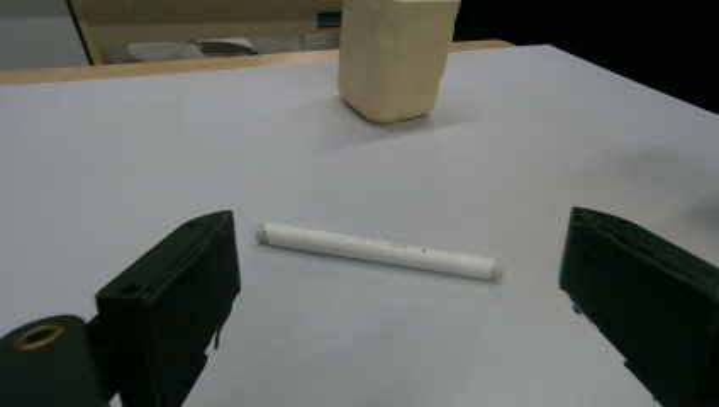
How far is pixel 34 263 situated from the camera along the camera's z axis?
0.195 m

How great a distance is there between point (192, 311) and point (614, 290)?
0.276 feet

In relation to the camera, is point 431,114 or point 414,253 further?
point 431,114

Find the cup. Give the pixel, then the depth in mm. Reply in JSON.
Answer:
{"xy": [394, 55], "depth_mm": 301}

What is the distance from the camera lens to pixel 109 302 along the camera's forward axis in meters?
0.060

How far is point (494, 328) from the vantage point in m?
0.195

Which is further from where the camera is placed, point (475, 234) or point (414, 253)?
point (475, 234)

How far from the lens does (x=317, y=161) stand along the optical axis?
29.5 cm

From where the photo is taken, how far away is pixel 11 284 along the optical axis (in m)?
0.184

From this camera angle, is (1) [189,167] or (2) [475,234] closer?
(2) [475,234]

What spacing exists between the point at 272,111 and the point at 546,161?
259 millimetres

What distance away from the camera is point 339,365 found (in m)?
0.171

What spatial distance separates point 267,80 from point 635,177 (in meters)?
0.375

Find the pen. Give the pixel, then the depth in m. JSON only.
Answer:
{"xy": [379, 250], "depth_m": 0.216}

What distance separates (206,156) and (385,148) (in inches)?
5.77

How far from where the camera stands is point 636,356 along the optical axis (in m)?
0.070

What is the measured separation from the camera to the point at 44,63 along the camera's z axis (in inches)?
44.13

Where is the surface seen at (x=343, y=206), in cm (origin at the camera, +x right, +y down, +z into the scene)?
(-1.2, 0.2, 25.7)

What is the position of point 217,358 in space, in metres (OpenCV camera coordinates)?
(-0.065, 0.071, 0.167)
